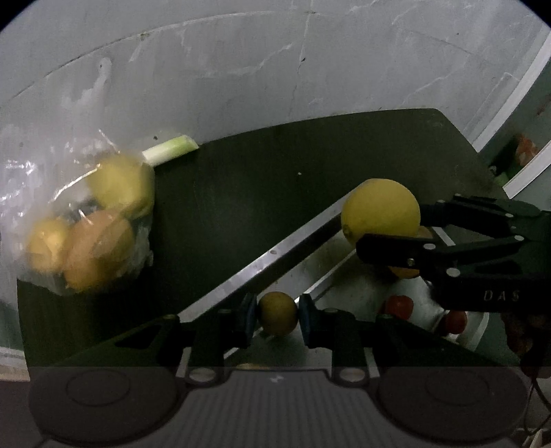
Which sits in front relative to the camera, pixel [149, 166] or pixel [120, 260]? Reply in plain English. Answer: Pixel [120, 260] is closest.
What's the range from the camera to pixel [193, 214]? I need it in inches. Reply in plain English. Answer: About 8.8 in.
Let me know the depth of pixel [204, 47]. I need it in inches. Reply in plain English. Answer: Approximately 6.6 in.
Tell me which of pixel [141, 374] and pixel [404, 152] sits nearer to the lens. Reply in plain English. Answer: Pretty sure it's pixel [141, 374].
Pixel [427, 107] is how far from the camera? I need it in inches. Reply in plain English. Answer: Its depth is about 14.1 in.
